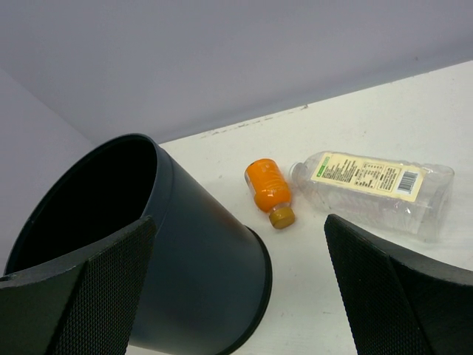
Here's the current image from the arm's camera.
To grab the small orange bottle at column 267, row 183, do I steer left or right? Reply in plain English. The lateral correction needed for the small orange bottle at column 267, row 183 is to the right.
From the camera, how far is the small orange bottle at column 267, row 183? Measure in millimetres. Reply in plain English. The small orange bottle at column 267, row 183 lies at roughly 481 millimeters from the camera.
